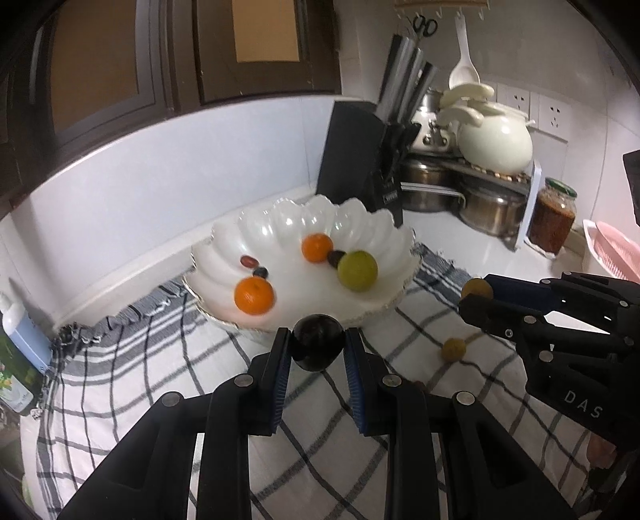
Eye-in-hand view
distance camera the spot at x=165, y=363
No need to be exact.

Looks like 23 cm.

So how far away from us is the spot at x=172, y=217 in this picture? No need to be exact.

Maybe 34 cm.

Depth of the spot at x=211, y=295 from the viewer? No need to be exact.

Depth: 27 cm.

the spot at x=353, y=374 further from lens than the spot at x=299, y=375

no

